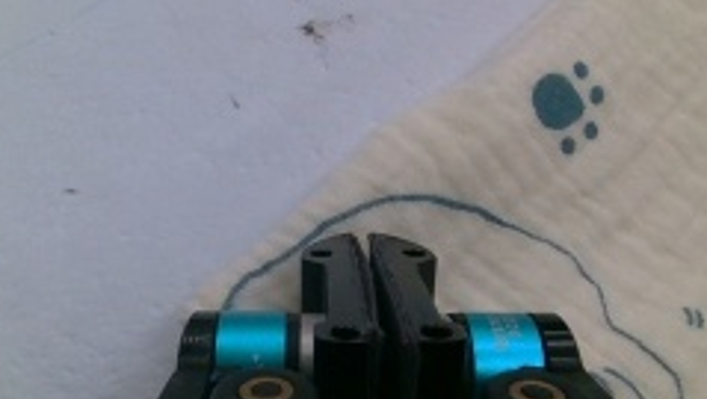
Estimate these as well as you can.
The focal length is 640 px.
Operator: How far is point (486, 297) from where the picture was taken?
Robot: 10.4 cm
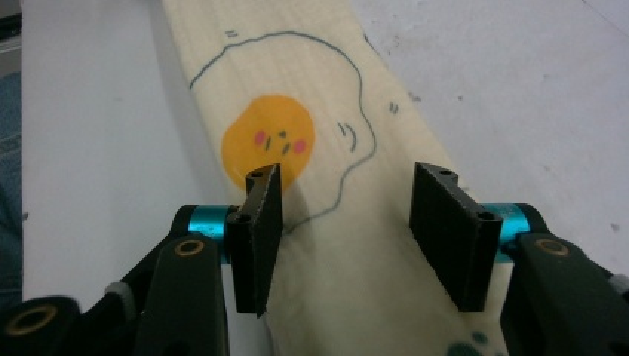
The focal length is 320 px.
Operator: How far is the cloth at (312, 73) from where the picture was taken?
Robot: 12.7 cm
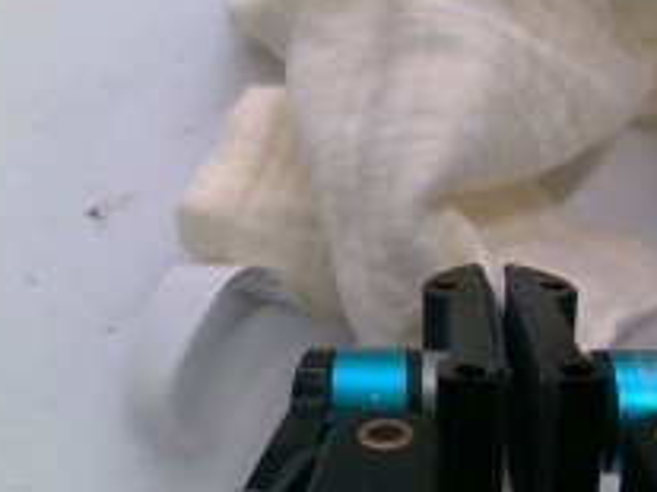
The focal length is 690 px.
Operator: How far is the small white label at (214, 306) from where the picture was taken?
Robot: 19.2 cm
